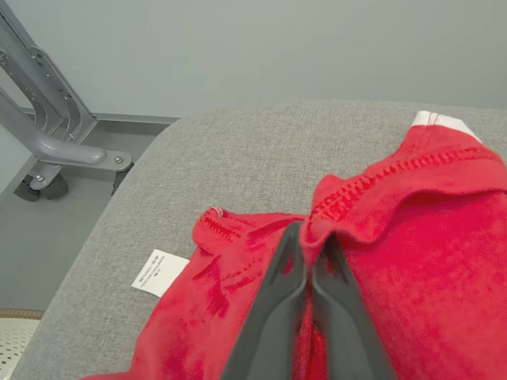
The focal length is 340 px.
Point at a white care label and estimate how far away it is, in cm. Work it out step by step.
Location: (158, 272)
Opposite edges: (147, 292), (172, 254)
Span in pixels = sqrt((172 - 147)^2 + (292 - 254)^2) = 45 px
Physical span ≈ 2.5 cm
Depth = focal length * physical span / span in pixels = 340 * 2.5 / 45 = 18.9 cm
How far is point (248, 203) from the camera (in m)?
0.220
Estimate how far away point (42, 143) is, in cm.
67.8
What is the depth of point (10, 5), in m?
0.561
